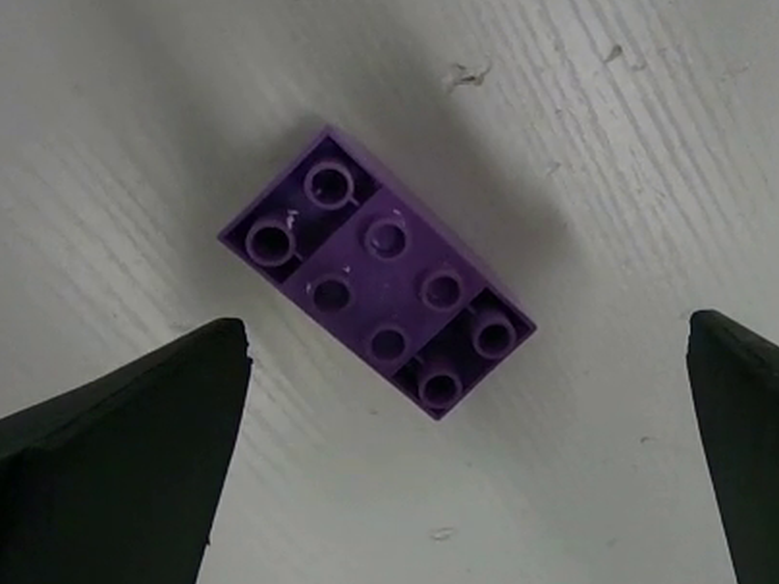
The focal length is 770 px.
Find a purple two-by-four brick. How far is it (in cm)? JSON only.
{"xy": [338, 236], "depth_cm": 15.0}
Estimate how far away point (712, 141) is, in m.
0.181
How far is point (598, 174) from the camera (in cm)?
17.8
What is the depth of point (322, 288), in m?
0.152
